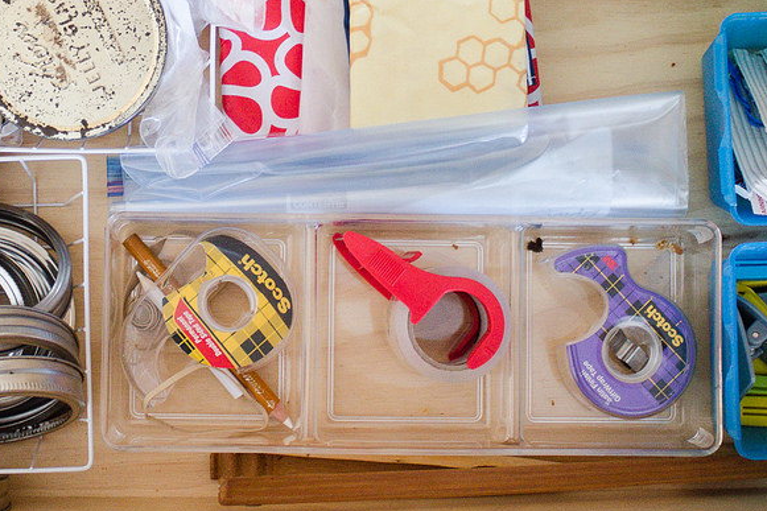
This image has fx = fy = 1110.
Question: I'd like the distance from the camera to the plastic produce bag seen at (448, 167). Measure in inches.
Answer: Around 21.9 in.

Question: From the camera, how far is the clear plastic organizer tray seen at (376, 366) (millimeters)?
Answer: Around 538 mm.

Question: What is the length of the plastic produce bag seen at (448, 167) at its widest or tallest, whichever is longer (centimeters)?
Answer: Around 28.3 cm.

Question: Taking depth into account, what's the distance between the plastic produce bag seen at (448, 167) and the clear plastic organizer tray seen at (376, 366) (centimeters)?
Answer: Around 10.4 cm.

